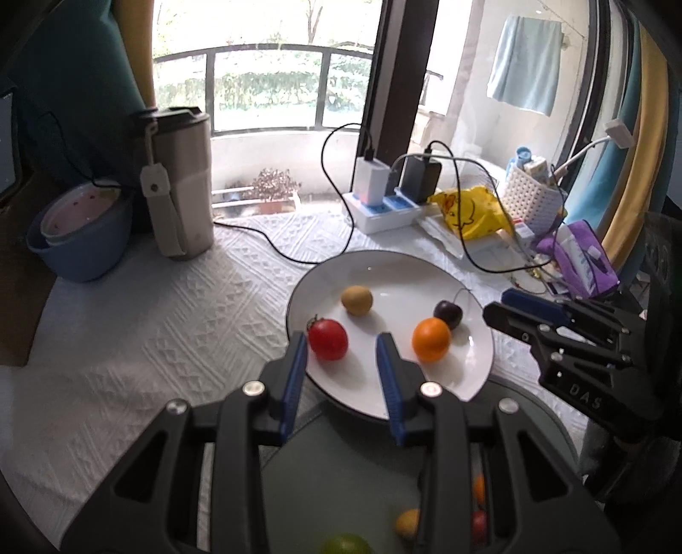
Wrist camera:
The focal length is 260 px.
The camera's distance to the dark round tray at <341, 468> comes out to 139 mm.
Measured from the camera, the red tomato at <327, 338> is 182 mm away.
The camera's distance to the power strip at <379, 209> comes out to 338 mm.
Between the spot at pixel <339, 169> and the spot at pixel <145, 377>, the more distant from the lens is the spot at pixel <339, 169>.
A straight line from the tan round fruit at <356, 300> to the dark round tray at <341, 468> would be 135 mm long.
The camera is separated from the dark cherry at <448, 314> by 216 mm.
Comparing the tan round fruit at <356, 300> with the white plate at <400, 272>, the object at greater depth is the white plate.
